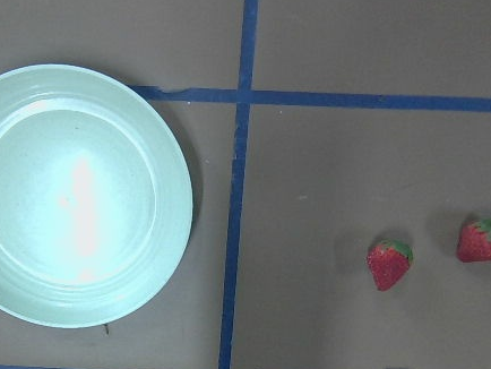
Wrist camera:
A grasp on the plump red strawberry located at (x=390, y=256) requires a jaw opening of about 0.03 m.
